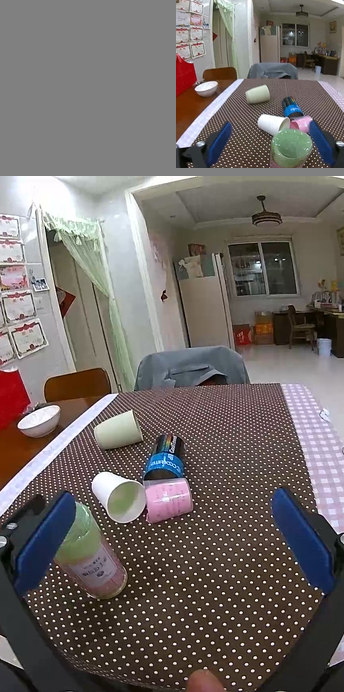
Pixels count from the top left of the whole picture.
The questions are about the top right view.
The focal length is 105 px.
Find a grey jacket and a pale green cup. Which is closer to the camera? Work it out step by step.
Grey jacket: pixel (272, 70), depth ~ 104.9 cm
Pale green cup: pixel (258, 94), depth ~ 47.7 cm
Depths: 47.7 < 104.9
Closer to the camera: pale green cup
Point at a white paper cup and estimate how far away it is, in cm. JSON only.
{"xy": [273, 124], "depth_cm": 29.1}
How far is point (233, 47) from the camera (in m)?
2.098
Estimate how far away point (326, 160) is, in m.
0.066
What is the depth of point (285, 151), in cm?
13.6
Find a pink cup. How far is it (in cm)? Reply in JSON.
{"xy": [301, 123], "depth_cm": 29.2}
